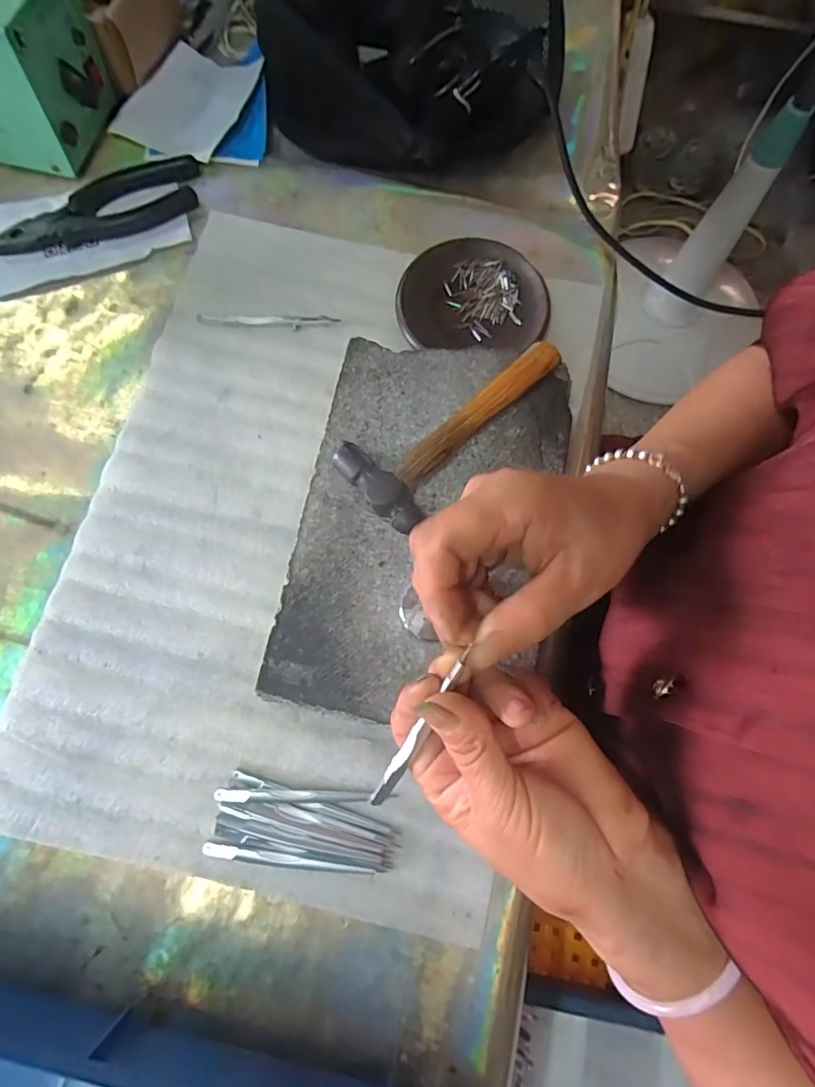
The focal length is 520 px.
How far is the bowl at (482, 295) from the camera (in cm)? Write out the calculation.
Edges: (395, 296), (549, 296)
Actual size parallel to the image plane ≈ 11.9 cm
Size in pixels = 549 - 395 = 154 px
Depth = focal length × actual size / size in pixels = 520 × 11.9 / 154 = 40.2 cm
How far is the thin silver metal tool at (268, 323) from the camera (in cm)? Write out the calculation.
Edges: (199, 322), (340, 323)
Actual size parallel to the image plane ≈ 10.7 cm
Size in pixels = √((340 - 199)² + (323 - 322)²) = 141 px
Depth = focal length × actual size / size in pixels = 520 × 10.7 / 141 = 39.5 cm
